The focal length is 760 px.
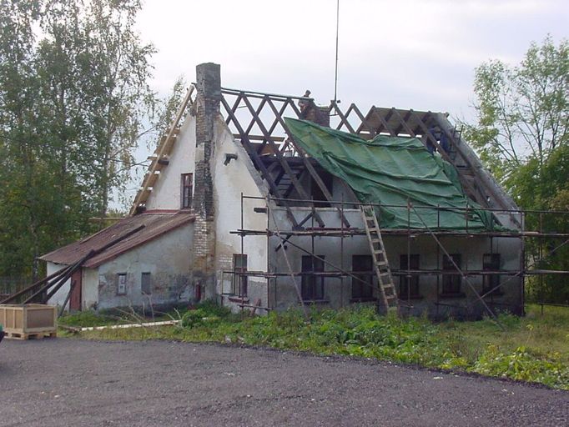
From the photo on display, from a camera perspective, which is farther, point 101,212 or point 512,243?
point 101,212

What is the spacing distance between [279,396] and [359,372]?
2.39m

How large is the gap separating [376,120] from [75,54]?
13.0m

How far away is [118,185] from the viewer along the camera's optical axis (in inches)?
1403

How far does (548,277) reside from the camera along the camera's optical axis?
2967cm

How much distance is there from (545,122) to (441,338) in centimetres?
2703

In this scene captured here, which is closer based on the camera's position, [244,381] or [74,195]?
[244,381]

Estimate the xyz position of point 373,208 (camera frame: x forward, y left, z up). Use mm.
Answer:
(22000, -2584, 158)

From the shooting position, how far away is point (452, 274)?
2455cm

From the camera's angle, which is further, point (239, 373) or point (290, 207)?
point (290, 207)

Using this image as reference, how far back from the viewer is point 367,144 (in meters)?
25.0

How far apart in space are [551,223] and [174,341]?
716 inches

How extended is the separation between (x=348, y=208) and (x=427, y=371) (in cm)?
1042

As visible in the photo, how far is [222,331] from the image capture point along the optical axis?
711 inches

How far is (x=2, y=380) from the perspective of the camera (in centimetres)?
1240

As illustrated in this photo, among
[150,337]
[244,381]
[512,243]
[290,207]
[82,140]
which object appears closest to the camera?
[244,381]

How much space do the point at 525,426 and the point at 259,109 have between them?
1666 cm

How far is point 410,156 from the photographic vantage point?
84.1 feet

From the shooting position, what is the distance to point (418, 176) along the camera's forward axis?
24.8 meters

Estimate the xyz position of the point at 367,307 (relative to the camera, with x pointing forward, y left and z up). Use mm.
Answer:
(21797, -2392, -2704)

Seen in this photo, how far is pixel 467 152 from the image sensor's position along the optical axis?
1083 inches

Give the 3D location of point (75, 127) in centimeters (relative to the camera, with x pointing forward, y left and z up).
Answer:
(3106, 858, 355)

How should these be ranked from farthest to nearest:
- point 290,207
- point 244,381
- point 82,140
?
point 82,140, point 290,207, point 244,381
